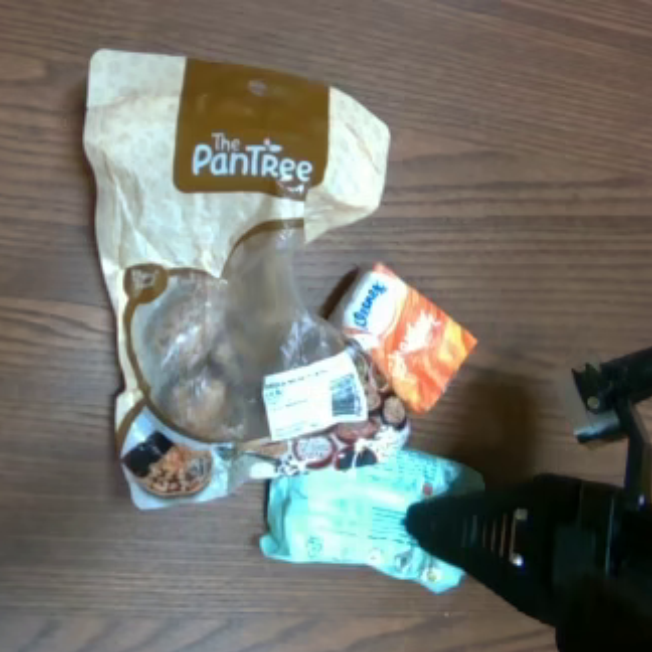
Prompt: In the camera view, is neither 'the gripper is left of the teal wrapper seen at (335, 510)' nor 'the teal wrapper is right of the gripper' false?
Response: Yes.

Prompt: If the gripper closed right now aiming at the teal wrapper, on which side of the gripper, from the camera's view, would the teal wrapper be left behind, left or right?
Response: Right.

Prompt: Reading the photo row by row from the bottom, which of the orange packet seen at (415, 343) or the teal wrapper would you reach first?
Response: The teal wrapper.

